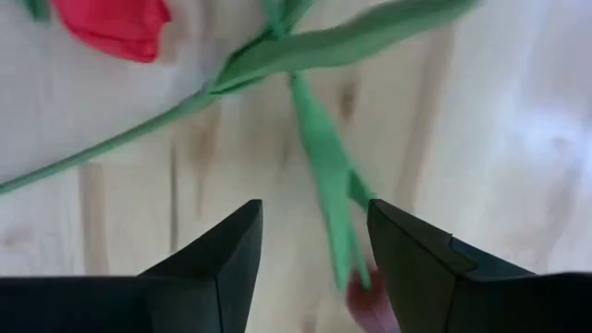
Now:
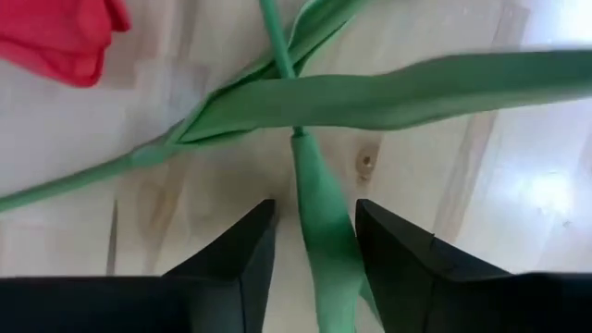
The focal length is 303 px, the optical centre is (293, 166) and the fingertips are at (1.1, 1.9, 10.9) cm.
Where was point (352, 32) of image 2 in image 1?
[328, 6]
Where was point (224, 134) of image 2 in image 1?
[244, 82]
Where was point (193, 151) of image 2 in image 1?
[224, 99]
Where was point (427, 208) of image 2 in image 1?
[401, 134]
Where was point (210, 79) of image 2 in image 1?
[227, 50]
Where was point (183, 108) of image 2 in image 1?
[210, 72]
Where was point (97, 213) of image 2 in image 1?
[160, 153]
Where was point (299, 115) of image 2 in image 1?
[295, 61]
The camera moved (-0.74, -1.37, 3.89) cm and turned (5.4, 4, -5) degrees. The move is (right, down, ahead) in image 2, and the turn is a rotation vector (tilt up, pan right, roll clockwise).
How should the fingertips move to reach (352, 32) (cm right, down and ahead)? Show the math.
Same point in image 1: (328, 6)
Lens distortion: small
Corrected for the turn = (328, 6) rotated by (-5.4, -4, 5) degrees = (318, 44)
Parallax in x = 318 - 352 = -34 px
Pixels from centre = 318 - 293 = 25 px
Depth = (focal length × move right - pixels from centre × move ahead) / parallax = (303 × (-0.74) - 25 × 3.89) / (-34) = (-224.22 - 97.25) / (-34) = -321.47 / (-34) = 9.5 cm
Right of the camera = (x - centre x) × depth / focal length = (352 - 293) × 9.5 / 303 = 1.8 cm
Down from the camera = (y - centre y) × depth / focal length = (32 - 166) × 9.5 / 303 = -4.2 cm
Offset = (right, down, depth) - fingertips = (1.8, -4.2, 9.5) - (1.1, 1.9, 10.9) = (0.7, -6.1, -1.4) cm
Would closing now pinch that exact spot? no
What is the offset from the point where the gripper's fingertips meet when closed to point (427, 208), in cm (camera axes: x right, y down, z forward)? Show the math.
Same point in image 1: (401, 134)
Lens distortion: small
Corrected for the turn = (401, 134) rotated by (-5.4, -4, 5) degrees = (378, 171)
Parallax in x = 378 - 427 = -49 px
Pixels from centre = 378 - 293 = 85 px
Depth = (focal length × move right - pixels from centre × move ahead) / parallax = (303 × (-0.74) - 85 × 3.89) / (-49) = (-224.22 - 330.65) / (-49) = -554.87 / (-49) = 11.3 cm
Right of the camera = (x - centre x) × depth / focal length = (427 - 293) × 11.3 / 303 = 5.0 cm
Down from the camera = (y - centre y) × depth / focal length = (208 - 166) × 11.3 / 303 = 1.6 cm
Offset = (right, down, depth) - fingertips = (5.0, 1.6, 11.3) - (1.1, 1.9, 10.9) = (3.9, -0.3, 0.4) cm
Would closing now pinch that exact spot? maybe
